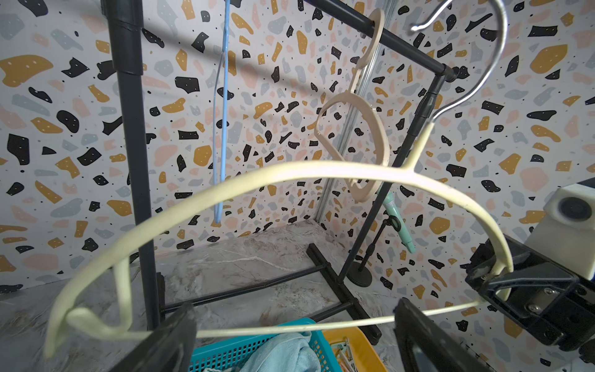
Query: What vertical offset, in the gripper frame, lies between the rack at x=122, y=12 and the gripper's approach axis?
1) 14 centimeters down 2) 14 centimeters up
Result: 2
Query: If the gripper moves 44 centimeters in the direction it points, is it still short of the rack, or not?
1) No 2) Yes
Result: 1
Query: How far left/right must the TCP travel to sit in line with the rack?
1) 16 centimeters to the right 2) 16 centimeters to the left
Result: 2
